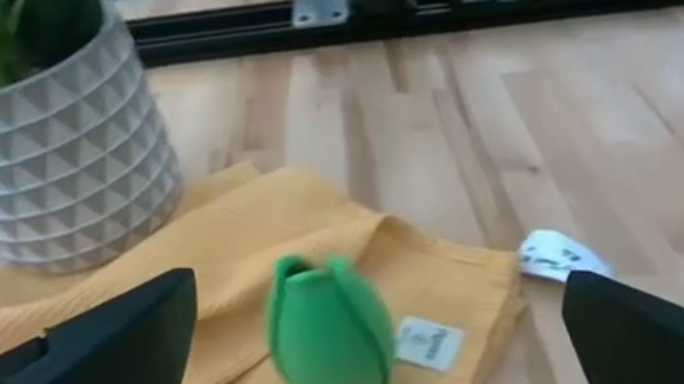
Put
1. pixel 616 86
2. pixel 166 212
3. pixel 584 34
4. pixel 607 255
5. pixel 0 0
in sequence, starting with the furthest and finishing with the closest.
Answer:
1. pixel 584 34
2. pixel 616 86
3. pixel 166 212
4. pixel 607 255
5. pixel 0 0

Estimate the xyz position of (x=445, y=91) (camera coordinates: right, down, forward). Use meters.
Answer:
(0.083, -0.082, 0.444)

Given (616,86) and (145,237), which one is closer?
(145,237)

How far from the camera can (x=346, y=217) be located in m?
0.324

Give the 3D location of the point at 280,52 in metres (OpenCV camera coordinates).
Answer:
(-0.059, -0.132, 0.517)

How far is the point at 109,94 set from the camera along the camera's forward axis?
28.9 cm

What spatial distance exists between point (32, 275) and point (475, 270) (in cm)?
26.2

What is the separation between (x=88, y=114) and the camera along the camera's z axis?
0.280 metres

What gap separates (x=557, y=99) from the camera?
1.383 feet

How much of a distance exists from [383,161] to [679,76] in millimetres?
251

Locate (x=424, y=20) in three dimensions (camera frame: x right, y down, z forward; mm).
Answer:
(77, -160, 510)

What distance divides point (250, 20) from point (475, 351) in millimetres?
402

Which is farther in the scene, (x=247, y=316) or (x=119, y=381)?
(x=247, y=316)

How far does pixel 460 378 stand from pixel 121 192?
21.2cm

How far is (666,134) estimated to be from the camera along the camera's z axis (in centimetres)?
37.9

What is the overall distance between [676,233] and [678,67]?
0.191 meters

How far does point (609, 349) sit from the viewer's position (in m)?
0.092

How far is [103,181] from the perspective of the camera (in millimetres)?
302

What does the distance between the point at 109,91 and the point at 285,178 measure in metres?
0.114

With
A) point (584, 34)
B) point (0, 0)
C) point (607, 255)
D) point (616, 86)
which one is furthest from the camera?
point (584, 34)

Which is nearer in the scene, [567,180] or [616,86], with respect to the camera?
[567,180]

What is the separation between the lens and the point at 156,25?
54.2 centimetres

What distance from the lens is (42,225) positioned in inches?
11.77
